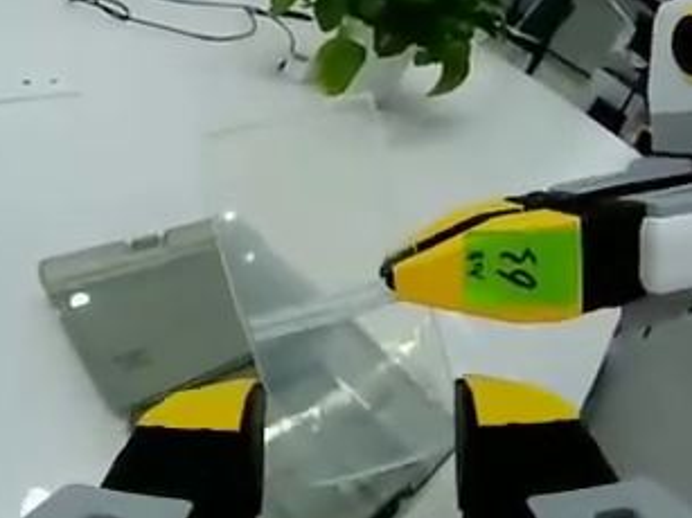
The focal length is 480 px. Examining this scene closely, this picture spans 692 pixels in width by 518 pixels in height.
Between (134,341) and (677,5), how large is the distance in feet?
1.01

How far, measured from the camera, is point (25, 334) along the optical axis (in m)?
0.24

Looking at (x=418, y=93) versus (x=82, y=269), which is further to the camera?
(x=418, y=93)

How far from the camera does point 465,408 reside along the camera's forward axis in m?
0.09

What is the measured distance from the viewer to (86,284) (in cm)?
26.1

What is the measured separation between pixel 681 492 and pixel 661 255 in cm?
25.5

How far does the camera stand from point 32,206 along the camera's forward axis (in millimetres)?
310

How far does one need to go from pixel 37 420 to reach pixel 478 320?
1.197ft

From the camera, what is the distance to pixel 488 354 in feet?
1.31

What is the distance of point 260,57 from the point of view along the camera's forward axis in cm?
70.4

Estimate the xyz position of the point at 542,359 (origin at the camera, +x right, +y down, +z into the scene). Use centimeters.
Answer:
(18.5, 10.2, 42.3)

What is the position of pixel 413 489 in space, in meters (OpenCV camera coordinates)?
(0.035, 0.126, 0.233)

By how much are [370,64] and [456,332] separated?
16.41 inches

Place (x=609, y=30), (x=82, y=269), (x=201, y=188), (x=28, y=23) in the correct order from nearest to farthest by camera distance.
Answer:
(x=82, y=269)
(x=201, y=188)
(x=28, y=23)
(x=609, y=30)

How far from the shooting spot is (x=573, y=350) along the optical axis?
0.45m

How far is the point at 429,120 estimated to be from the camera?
78.6 centimetres

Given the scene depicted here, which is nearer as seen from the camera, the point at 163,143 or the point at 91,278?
the point at 91,278

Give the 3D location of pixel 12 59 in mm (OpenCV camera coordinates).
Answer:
(-399, -214, 422)

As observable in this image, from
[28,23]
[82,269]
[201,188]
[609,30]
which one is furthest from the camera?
[609,30]

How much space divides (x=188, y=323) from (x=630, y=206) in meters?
0.25

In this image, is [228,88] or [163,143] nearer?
[163,143]

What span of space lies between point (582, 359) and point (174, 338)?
39.0cm

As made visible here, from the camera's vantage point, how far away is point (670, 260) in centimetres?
9.7
